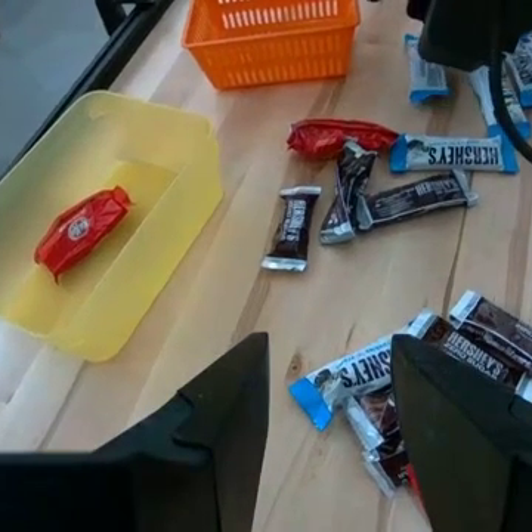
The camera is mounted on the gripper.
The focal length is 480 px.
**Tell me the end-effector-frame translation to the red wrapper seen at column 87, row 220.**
Left by 163 mm, down by 33 mm and forward by 257 mm.

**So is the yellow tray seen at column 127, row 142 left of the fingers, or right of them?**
Left.

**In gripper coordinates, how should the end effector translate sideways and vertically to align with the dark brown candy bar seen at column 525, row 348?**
Right by 128 mm and down by 82 mm.

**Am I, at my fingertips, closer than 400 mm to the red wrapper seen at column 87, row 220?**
Yes.

